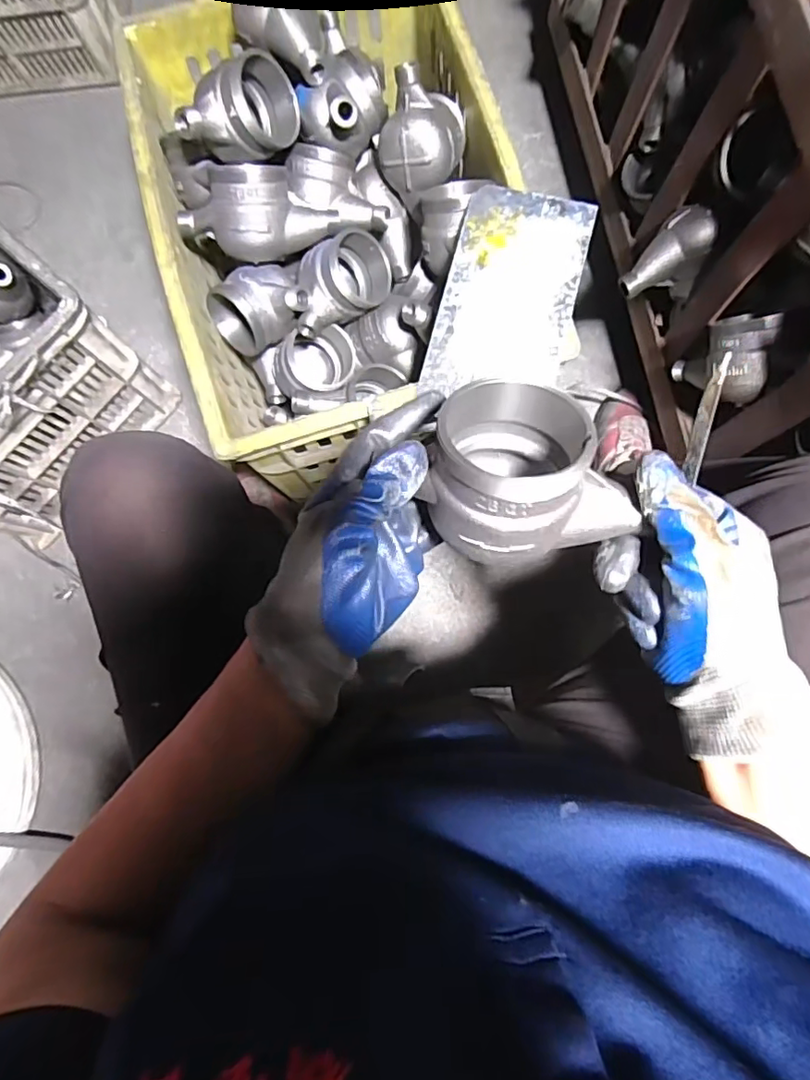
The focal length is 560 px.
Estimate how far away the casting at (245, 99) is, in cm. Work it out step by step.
Opposite edges: (175, 117), (300, 117)
Physical size: about 12.3 cm
Size in the image = 300 - 175 = 125 px
Distance = focal length * physical size / size in the image = 560 * 12.3 / 125 = 55.1 cm
